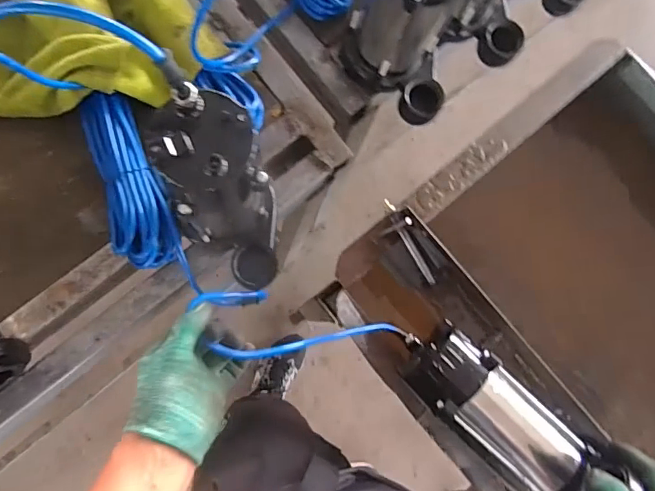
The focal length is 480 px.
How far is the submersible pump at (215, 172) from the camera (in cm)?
48.9
